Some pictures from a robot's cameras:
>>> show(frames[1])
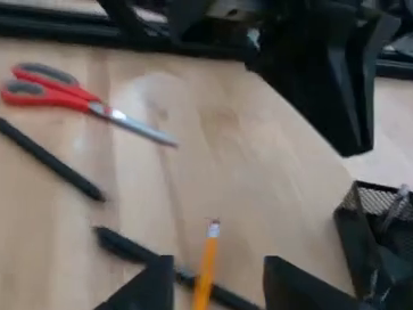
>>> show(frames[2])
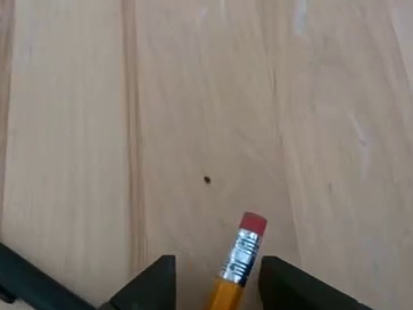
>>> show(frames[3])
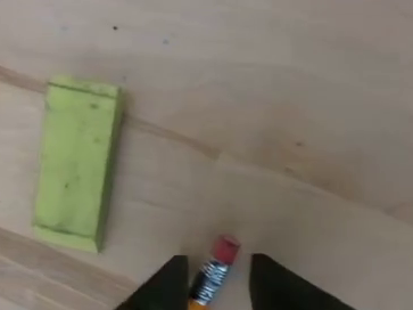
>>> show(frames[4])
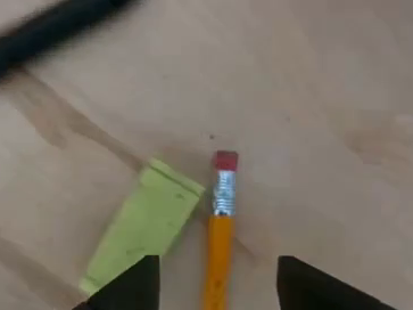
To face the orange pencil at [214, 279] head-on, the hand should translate 0.0 centimetres to the left and 1.0 centimetres down.
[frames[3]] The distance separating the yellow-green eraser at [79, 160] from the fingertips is 5.1 centimetres.
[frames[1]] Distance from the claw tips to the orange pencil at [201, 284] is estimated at 13.7 centimetres.
